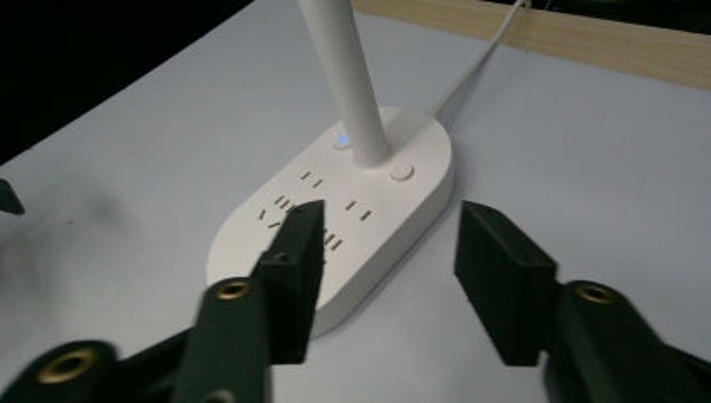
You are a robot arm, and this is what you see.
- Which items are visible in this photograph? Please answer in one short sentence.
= The photograph shows a white device with outlet slots, two buttons, an upright post and a cable, resting on a pale surface between dark gripper fingers.
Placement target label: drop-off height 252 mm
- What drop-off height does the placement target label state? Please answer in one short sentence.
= The label states a drop-off height of 252 mm.
- Depth to the round button located at (403,172), please. [m]
= 0.223
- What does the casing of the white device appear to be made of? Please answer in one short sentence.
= The casing appears to be made of plastic.
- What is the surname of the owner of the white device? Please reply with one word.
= Unknown
- Depth estimate for pixel (513,175), please. [m]
= 0.240
